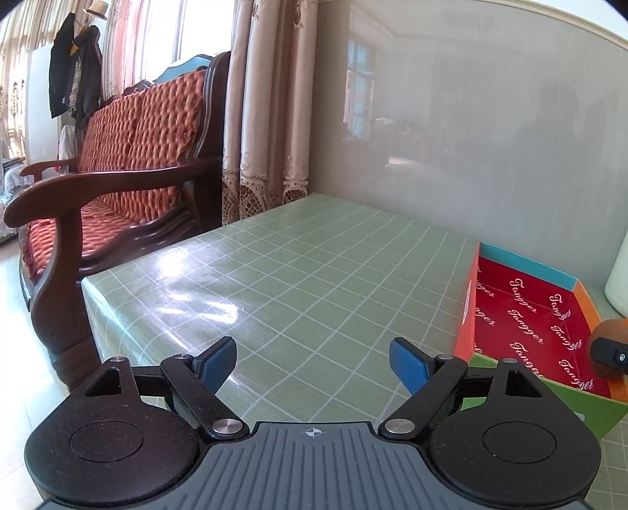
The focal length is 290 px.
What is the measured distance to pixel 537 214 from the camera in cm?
45.2

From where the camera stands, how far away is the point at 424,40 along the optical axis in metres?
0.444

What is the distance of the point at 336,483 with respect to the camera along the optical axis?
4.4cm

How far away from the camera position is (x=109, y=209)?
1032 mm

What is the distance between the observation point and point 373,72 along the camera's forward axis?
537 mm

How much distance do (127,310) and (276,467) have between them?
0.896ft

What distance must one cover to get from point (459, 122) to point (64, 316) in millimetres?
937

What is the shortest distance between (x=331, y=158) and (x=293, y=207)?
0.203 m

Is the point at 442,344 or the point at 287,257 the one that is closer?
the point at 442,344

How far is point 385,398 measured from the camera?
7.84 inches

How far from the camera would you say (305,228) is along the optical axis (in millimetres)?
476

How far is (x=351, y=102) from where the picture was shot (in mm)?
595

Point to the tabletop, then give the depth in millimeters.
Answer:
(298, 274), 347 millimeters

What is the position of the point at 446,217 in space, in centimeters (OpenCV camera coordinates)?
(28.5, -11.4, 57.4)

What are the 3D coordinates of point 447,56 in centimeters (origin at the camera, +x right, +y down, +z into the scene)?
(27.7, -44.2, 43.5)

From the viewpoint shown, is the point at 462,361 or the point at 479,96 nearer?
the point at 462,361

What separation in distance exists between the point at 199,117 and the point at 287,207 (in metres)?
0.416

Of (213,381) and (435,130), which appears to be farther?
(435,130)
